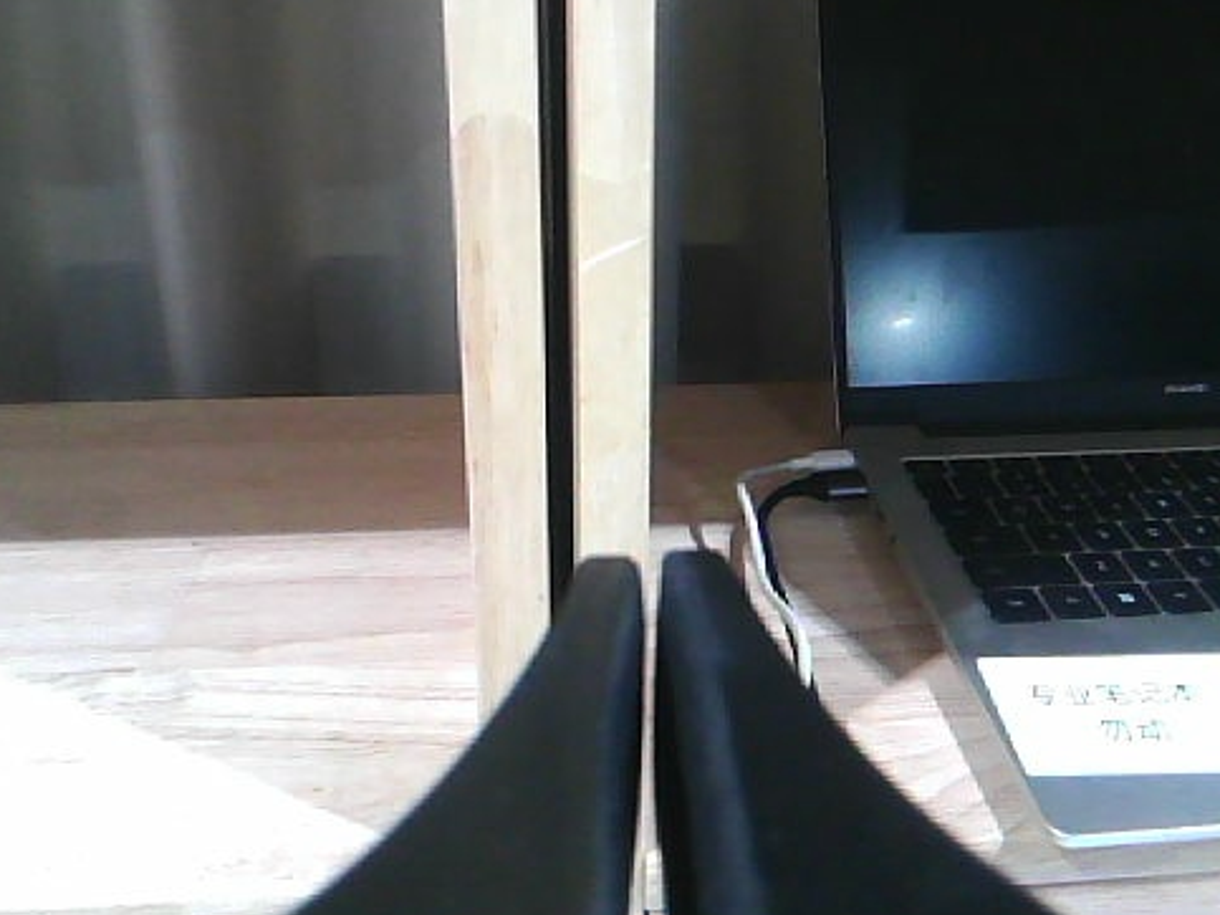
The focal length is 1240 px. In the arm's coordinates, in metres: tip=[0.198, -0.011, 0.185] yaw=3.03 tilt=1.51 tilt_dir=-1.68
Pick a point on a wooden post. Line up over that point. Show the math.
Wooden post: at (612, 155)
Where the gripper would land: (646, 637)
Gap right in the image ≈ -0.004 m
Gap up in the image ≈ 0.155 m
Image right, in the arm's axes = (cos(yaw), sin(yaw)) = (cos(3.03), sin(3.03)) = (-0.994, 0.111)
Image up, in the arm's axes = (-sin(yaw), cos(yaw)) = (-0.111, -0.994)
Move = gap right × image right + gap up × image up = -0.004 × (-0.994, 0.111) + 0.155 × (-0.111, -0.994) = (-0.013, -0.155) m
New position = tip + move = (0.198, -0.011) + (-0.013, -0.155) = (0.185, -0.166) m
Distance to move = √((-0.013)² + (-0.155)²) = 0.156 m
Lined up already (within 0.02 m)? 0.156 ≥ 0.02, so no
